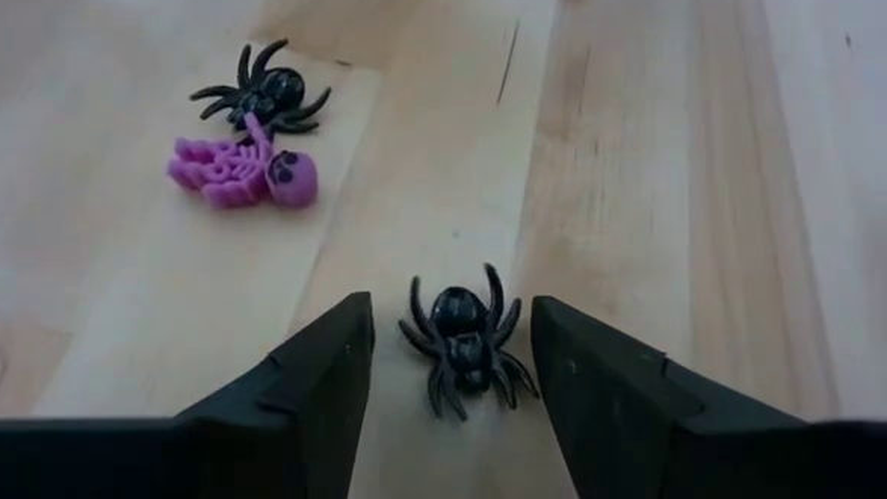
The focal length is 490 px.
Hand placement for shoving the purple toy at pixel (241, 176) toward the gripper: left or right side of it, from the camera's view? Answer: left
Where should a robot be, left or right of the purple toy at pixel (241, 176), to push it away from the side edge of the picture it's nearest? Answer: left
